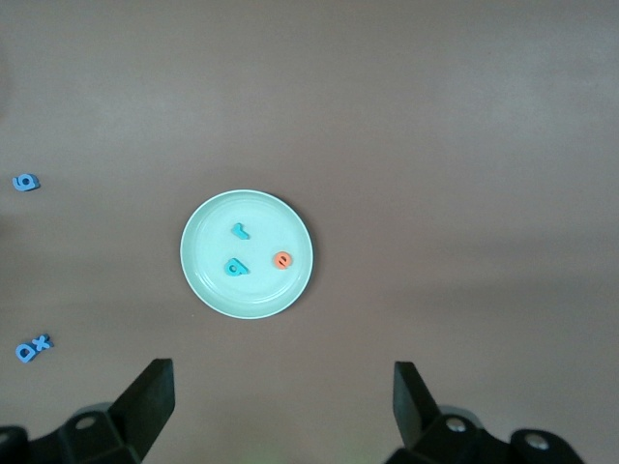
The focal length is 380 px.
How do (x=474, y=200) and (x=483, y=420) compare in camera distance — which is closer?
(x=474, y=200)

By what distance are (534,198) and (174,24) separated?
57.4 centimetres

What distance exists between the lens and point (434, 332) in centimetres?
59.2

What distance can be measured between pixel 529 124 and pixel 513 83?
0.062 m

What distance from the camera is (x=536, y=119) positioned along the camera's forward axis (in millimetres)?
524

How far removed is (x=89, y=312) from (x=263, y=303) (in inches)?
11.63

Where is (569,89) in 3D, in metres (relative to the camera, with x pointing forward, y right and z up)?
(0.514, 0.357, 0.200)

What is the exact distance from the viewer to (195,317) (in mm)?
608

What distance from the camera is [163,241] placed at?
0.585 m

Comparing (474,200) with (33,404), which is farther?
(33,404)

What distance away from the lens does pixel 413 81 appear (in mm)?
522

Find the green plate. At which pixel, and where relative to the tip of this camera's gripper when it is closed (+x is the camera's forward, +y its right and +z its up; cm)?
(261, 290), offset (42.3, -6.8, -2.9)

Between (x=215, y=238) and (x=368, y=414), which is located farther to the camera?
(x=368, y=414)

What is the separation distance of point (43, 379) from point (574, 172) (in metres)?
0.920

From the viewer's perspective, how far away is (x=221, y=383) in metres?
0.629

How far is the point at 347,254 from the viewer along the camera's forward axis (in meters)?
0.575

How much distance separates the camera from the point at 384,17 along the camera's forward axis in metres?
0.508

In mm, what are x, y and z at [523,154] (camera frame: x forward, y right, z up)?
(534, 304, 114)
